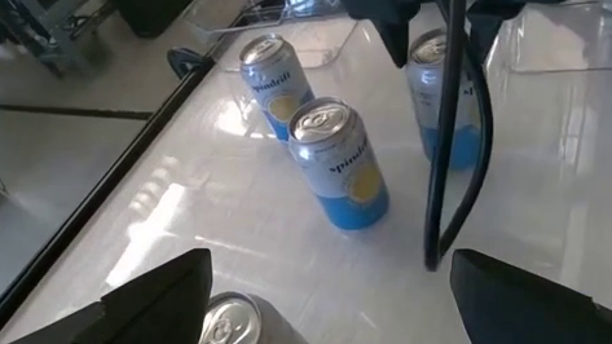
Query: Which of the surface at 203,157 or the surface at 40,185 is the shorter distance from the camera?
Result: The surface at 203,157, by the look of it.
Query: How far from the camera would you say the surface at 550,153 is (mm)? Roughly is fine.
Result: About 391 mm from the camera.
Query: Camera distance of the surface at 298,299 (mm)? Roughly is fine.
Result: Looks like 385 mm.
Query: Report the depth value at the surface at 598,265. I need it in mm. Roughly is fine.
Result: Its depth is about 312 mm.
